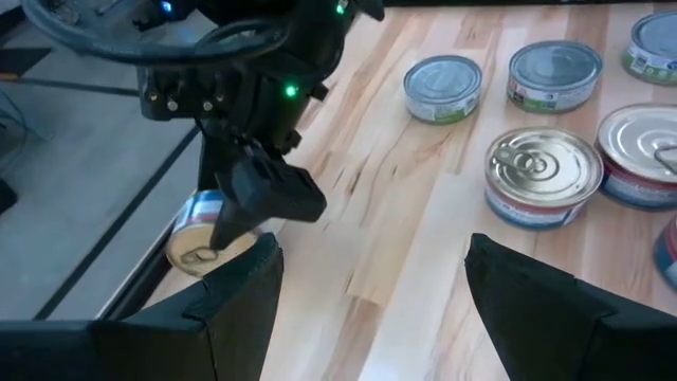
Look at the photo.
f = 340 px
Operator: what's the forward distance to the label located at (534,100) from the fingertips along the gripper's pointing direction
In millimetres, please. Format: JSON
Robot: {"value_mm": 272}
